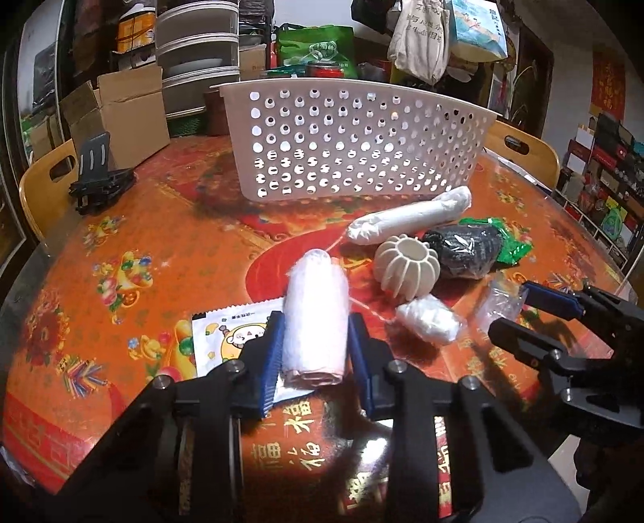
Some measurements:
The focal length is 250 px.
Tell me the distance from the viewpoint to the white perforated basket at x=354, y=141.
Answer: I'd estimate 19.5 centimeters.
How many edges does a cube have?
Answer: Twelve edges
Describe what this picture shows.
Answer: A robot gripper reaches over a table with an orange floral cover, where rolled white items, a ribbed ball and small plastic bundles lie in front of a container, with a second gripper at the right.
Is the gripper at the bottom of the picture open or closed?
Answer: The gripper is open.
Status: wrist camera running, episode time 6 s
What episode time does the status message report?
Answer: The episode time is 6 s.
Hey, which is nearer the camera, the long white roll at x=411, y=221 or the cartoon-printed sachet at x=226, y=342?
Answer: The cartoon-printed sachet, I think.
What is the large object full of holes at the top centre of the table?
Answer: Basket
